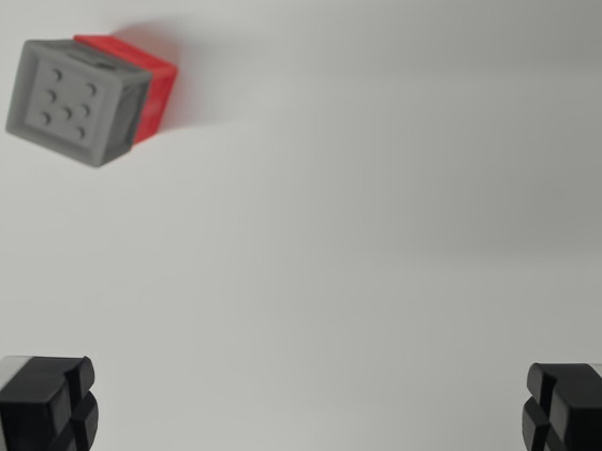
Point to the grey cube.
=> (72, 102)
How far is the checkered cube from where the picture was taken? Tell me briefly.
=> I can't find the checkered cube in this picture.
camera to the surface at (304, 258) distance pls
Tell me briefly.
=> Somewhere near 440 mm.
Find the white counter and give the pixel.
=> (399, 209)
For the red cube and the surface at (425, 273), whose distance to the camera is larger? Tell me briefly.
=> It would be the surface at (425, 273).
